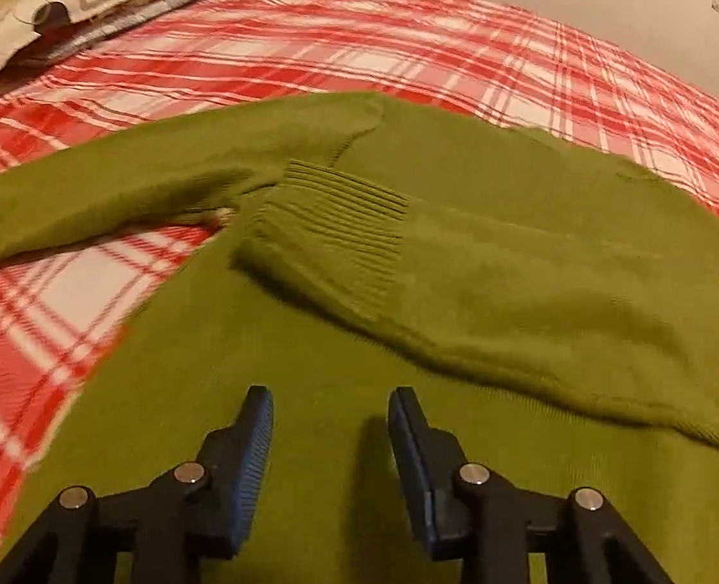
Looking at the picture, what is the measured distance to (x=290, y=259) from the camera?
0.15 meters

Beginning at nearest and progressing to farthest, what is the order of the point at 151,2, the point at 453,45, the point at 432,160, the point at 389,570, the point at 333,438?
the point at 389,570 → the point at 333,438 → the point at 432,160 → the point at 453,45 → the point at 151,2

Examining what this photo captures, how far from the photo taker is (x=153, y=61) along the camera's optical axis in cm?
36.1

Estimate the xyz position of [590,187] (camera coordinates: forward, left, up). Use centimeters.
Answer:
(23.0, -15.9, 7.1)

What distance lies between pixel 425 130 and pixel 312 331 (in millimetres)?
174

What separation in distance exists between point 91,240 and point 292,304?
12.1 centimetres

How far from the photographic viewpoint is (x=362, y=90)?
0.986ft

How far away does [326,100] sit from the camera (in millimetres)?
266

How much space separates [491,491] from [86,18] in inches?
30.61

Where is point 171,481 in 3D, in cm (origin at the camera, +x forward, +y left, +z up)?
(6.8, 3.8, -3.9)

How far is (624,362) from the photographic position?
143mm

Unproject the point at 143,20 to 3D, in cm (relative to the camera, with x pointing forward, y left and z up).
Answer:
(54.1, 40.2, 52.8)

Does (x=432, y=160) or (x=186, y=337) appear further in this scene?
(x=432, y=160)

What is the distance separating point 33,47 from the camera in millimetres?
369

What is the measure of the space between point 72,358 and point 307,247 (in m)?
0.11

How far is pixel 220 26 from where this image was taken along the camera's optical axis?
44.9cm

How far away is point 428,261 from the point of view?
169 mm

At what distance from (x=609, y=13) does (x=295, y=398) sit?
2042mm

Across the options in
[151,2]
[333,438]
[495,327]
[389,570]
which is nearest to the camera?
[389,570]

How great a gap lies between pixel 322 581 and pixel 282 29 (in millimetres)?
550

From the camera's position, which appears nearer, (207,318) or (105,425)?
(105,425)

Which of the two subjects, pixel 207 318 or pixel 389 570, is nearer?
pixel 389 570

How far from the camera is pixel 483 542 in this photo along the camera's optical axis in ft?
0.18
